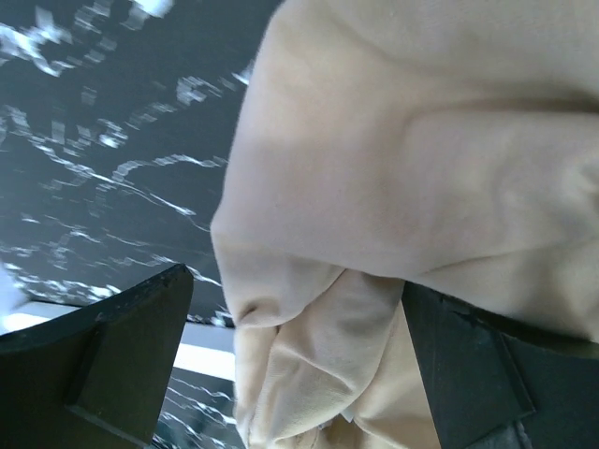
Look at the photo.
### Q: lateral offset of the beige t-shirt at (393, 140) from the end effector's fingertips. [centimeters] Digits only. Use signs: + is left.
-2.9

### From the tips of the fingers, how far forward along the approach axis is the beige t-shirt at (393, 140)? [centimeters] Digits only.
0.6

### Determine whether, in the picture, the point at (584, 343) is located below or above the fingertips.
below

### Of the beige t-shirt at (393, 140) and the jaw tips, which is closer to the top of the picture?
the beige t-shirt at (393, 140)

